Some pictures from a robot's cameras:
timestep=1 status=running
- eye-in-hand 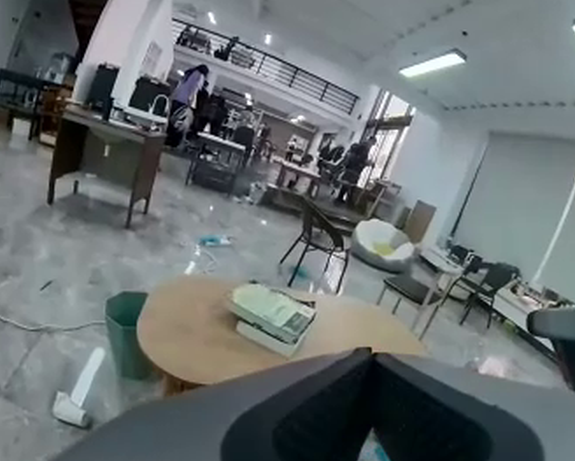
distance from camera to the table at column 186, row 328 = 0.75 m
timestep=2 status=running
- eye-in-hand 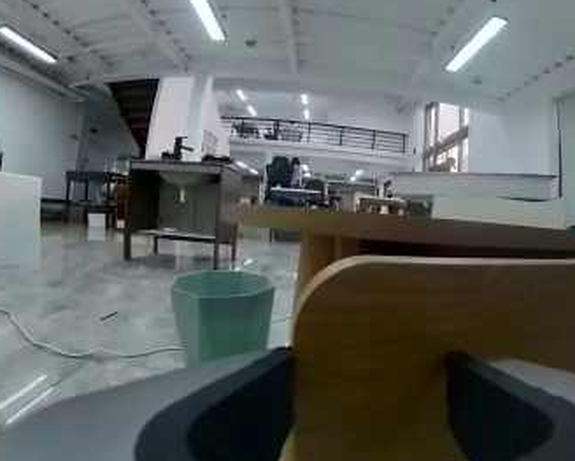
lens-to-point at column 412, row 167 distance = 5.36 m
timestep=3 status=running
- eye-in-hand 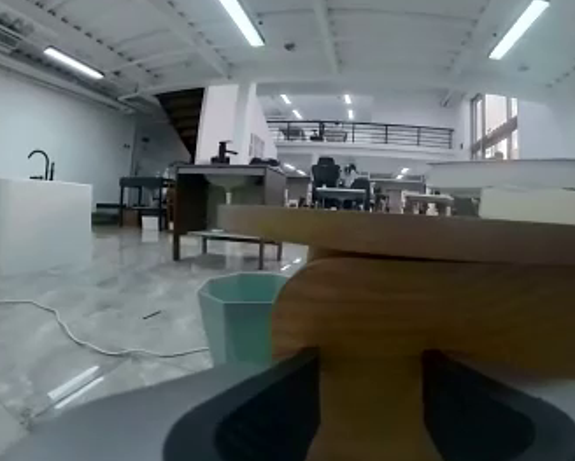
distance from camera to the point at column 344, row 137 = 5.84 m
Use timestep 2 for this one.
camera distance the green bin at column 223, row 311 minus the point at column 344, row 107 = -5.07 m
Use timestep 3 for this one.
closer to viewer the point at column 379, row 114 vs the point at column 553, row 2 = the point at column 553, row 2
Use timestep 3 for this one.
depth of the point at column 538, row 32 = 1.81 m
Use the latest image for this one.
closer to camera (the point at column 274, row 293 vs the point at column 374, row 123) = the point at column 274, row 293
